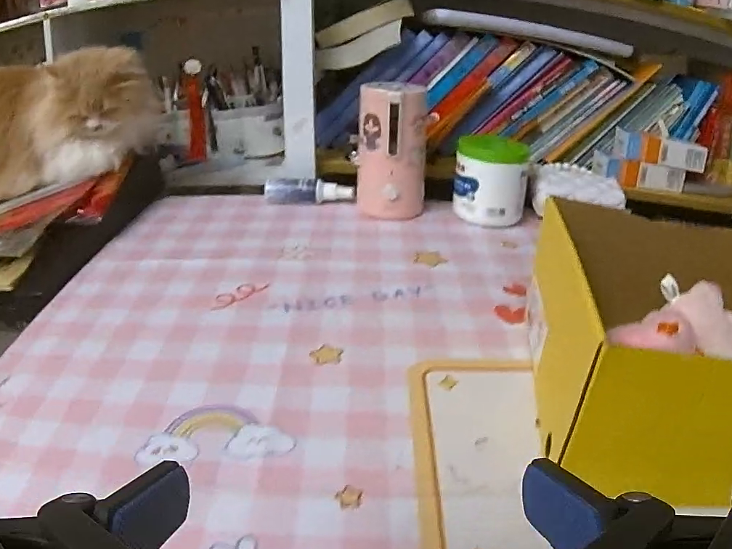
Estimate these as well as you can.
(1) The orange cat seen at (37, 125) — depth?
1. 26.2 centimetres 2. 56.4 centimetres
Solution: 2. 56.4 centimetres
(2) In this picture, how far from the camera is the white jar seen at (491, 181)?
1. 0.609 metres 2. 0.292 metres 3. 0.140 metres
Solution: 1. 0.609 metres
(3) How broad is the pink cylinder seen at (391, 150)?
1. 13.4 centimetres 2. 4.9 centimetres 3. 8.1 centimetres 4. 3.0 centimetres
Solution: 3. 8.1 centimetres
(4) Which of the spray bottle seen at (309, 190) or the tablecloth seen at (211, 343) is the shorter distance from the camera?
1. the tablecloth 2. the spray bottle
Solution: 1. the tablecloth
